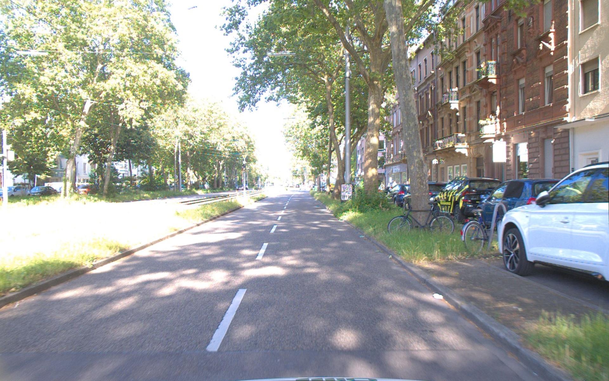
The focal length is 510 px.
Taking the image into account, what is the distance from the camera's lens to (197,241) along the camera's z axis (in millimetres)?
14133

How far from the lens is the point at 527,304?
614 cm

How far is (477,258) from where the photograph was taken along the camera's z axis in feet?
31.5

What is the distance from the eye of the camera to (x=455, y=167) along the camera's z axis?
144ft

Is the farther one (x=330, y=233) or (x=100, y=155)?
(x=100, y=155)

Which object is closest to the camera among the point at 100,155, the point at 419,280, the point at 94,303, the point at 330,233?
the point at 94,303

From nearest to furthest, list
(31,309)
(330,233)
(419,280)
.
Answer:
(31,309)
(419,280)
(330,233)

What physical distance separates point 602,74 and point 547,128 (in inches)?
203

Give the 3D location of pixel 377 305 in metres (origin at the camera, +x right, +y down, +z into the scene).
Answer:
(0.90, 1.48, 6.74)

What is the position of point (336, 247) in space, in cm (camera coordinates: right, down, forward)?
(66, 143, 1272)

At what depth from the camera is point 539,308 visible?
5.89m

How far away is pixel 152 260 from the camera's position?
10596 millimetres

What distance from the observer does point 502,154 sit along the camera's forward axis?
32821mm

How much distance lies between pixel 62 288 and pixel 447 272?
6.04 metres

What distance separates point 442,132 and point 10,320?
149 ft

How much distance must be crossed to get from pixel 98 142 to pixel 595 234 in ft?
219

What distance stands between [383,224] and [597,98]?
14.6 m

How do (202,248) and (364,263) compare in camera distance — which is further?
(202,248)

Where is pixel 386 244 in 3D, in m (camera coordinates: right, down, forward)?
(1.87, 1.32, 12.38)

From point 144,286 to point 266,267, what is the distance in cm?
249

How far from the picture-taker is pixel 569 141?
25.6 m

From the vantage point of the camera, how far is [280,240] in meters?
14.3

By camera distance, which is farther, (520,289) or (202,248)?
(202,248)
